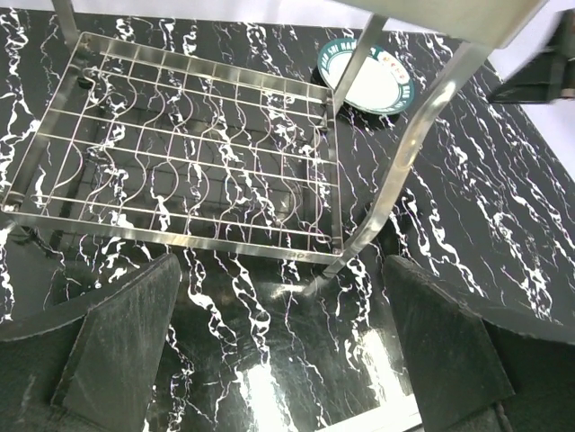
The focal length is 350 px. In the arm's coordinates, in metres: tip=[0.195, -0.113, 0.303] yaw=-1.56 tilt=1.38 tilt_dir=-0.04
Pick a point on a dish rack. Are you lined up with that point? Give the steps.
Dish rack: at (172, 148)
Spot straight below the gripper: (220, 357)
Offset right in the image: about -0.099 m
Offset up in the image: about 0.283 m
Image right, in the arm's axes = (cos(yaw), sin(yaw)) = (cos(-1.56), sin(-1.56)) = (0.011, -1.000)
Image up, in the arm's axes = (-sin(yaw), cos(yaw)) = (1.000, 0.011)
Move = offset right * image right + offset up * image up = -0.099 * (0.011, -1.000) + 0.283 * (1.000, 0.011) = (0.282, 0.102) m
Goal = tip + move = (0.195, -0.113) + (0.282, 0.102) = (0.477, -0.011) m
Length of the move = sqrt(0.282^2 + 0.102^2) = 0.300 m
Lined up (within 0.02 m)? 0.300 >= 0.02, so no
